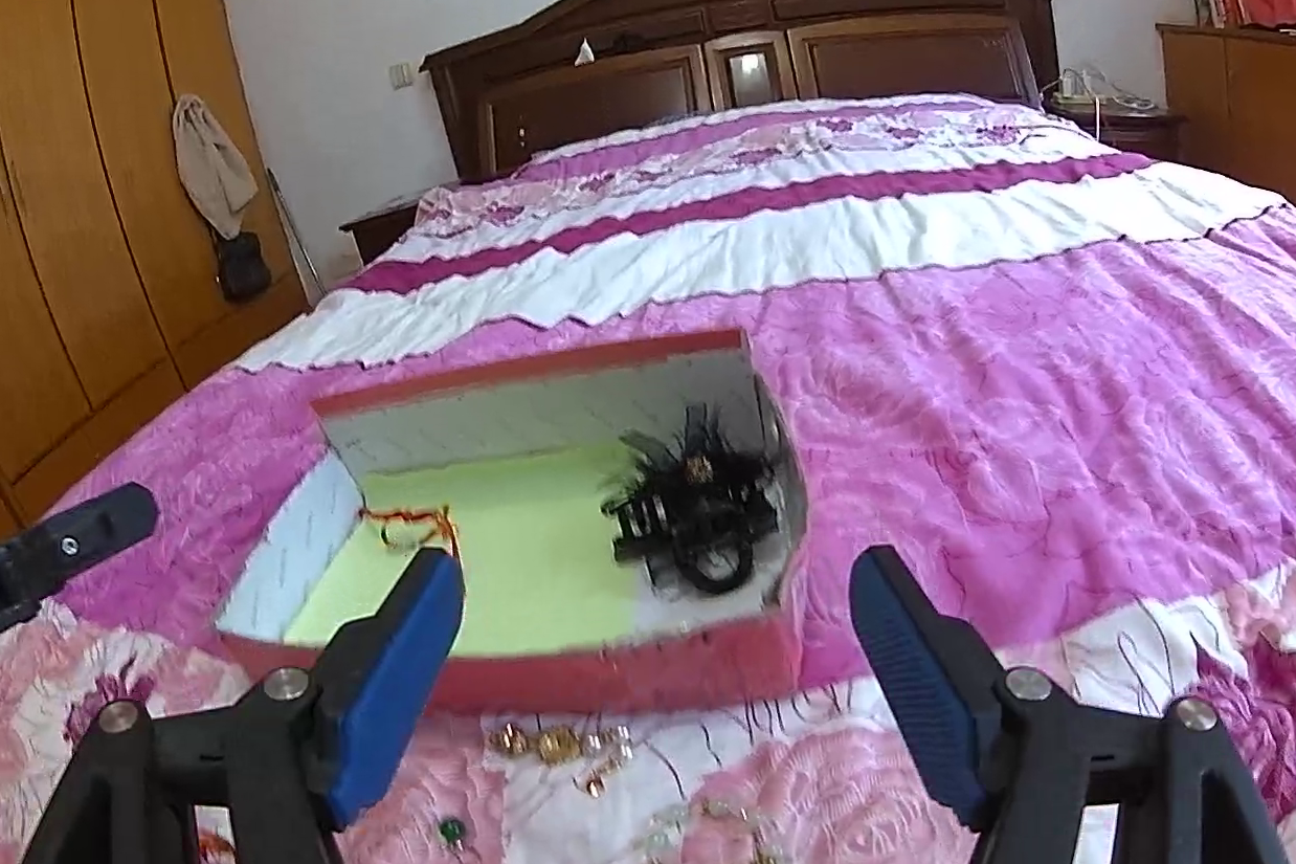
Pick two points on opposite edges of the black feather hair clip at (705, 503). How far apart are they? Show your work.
Actual size: about 6.8 cm
Opposite edges: (635, 482), (776, 524)
Size in pixels = sqrt((776 - 635)^2 + (524 - 482)^2) = 147 px
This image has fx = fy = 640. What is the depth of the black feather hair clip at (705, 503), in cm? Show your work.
Depth = focal length * actual size / size in pixels = 640 * 6.8 / 147 = 29.6 cm
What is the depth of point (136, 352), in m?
1.562
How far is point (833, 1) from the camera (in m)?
1.605
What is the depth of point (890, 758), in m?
0.182
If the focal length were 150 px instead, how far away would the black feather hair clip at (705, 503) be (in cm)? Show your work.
Depth = focal length * actual size / size in pixels = 150 * 6.8 / 147 = 6.9 cm
